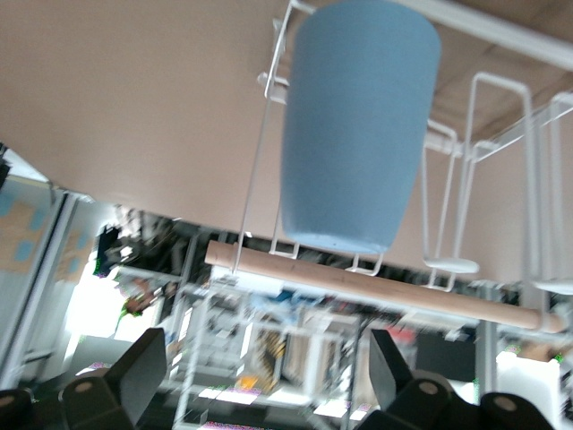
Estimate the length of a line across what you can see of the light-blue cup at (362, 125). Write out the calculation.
Actual span ~ 7.1 cm
Edge pixels: (285, 114), (425, 135)
Span in the image = sqrt((425 - 285)**2 + (135 - 114)**2) = 142 px
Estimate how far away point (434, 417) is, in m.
0.091
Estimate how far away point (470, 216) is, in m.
0.535
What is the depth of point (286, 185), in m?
0.172
